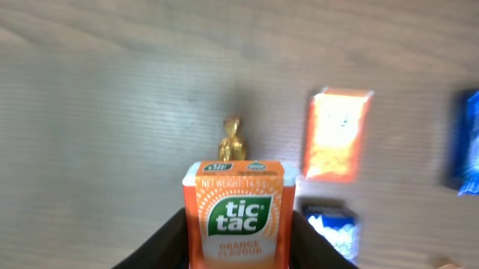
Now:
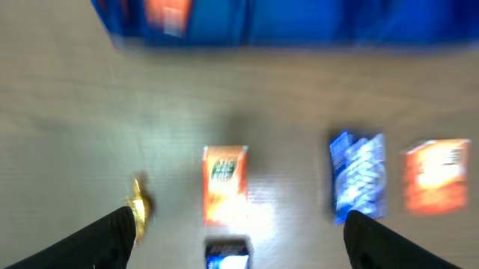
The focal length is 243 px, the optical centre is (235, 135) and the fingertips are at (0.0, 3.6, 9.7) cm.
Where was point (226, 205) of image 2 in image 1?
[334, 159]
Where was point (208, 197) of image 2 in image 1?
[311, 149]
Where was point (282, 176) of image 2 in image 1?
[398, 135]
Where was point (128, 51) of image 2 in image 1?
out of view
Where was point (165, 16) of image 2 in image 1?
out of view
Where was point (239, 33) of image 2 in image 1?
out of view
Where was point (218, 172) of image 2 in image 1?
[327, 124]
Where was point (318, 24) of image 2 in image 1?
out of view
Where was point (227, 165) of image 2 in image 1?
[340, 118]
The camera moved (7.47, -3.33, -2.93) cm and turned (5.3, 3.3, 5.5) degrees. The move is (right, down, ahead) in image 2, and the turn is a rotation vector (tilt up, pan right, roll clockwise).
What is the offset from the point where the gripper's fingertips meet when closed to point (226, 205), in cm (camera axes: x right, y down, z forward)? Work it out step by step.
In image 1: (334, 159)
Lens distortion: small
With the camera's turn undone = (334, 159) rotated by (-5.3, -3.3, -5.5) degrees = (322, 172)
Disparity in x = 322 − 226 = 96 px
Pixels from centre = 322 − 235 = 87 px
Depth = (focal length × move right − pixels from centre × move ahead) / disparity = (243 × 7.47 − 87 × (-2.93)) / 96 = (1815.21 − (-254.91)) / 96 = 2070.12 / 96 = 21.6 cm
Right of the camera = (x − centre x) × depth / focal length = (226 − 235) × 21.6 / 243 = -0.8 cm
Down from the camera = (y − centre y) × depth / focal length = (205 − 135) × 21.6 / 243 = 6.2 cm
Offset = (right, down, depth) − fingertips = (-0.8, 6.2, 21.6) − (0.0, 3.6, 9.7) = (-0.8, 2.6, 11.9) cm
If I closed now, would that point be between the fingertips? no
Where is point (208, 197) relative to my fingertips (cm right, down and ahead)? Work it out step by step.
In image 1: (311, 149)
Lens distortion: small
With the camera's turn undone = (311, 149) rotated by (-5.3, -3.3, -5.5) degrees = (299, 165)
Disparity in x = 299 − 208 = 91 px
Pixels from centre = 299 − 235 = 64 px
Depth = (focal length × move right − pixels from centre × move ahead) / disparity = (243 × 7.47 − 64 × (-2.93)) / 91 = (1815.21 − (-187.52)) / 91 = 2002.73 / 91 = 22.0 cm
Right of the camera = (x − centre x) × depth / focal length = (208 − 235) × 22.0 / 243 = -2.4 cm
Down from the camera = (y − centre y) × depth / focal length = (197 − 135) × 22.0 / 243 = 5.6 cm
Offset = (right, down, depth) − fingertips = (-2.4, 5.6, 22.0) − (0.0, 3.6, 9.7) = (-2.4, 2.0, 12.3) cm
If I closed now, would that point be between the fingertips? no
